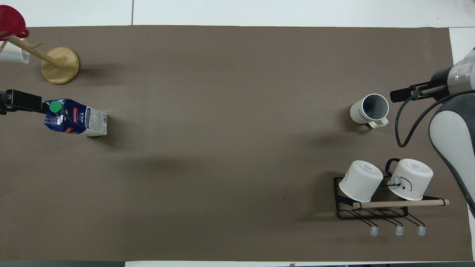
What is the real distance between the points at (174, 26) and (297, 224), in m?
0.794
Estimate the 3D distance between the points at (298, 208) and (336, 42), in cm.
58.9
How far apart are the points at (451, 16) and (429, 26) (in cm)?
9.8
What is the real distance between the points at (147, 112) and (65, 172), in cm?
33.0
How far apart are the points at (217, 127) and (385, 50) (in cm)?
64.2
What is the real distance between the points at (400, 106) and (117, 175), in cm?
97.4
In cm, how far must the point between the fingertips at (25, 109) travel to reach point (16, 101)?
11.7
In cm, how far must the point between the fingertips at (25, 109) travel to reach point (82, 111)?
20.6
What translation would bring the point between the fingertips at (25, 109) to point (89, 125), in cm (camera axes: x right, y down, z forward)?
0.2, 2.6, 22.8
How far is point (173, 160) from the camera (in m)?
0.849
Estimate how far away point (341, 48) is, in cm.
88.7
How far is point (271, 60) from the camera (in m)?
0.881
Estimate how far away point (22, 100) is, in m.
0.454
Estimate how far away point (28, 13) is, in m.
0.918
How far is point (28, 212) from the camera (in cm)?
82.4
